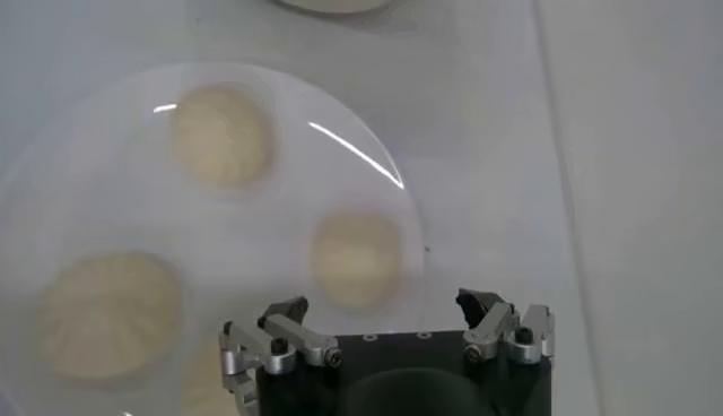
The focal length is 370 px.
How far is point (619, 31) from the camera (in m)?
0.604
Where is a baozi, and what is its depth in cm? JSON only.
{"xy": [357, 258], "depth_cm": 34.6}
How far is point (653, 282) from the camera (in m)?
0.475
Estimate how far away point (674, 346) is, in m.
0.458
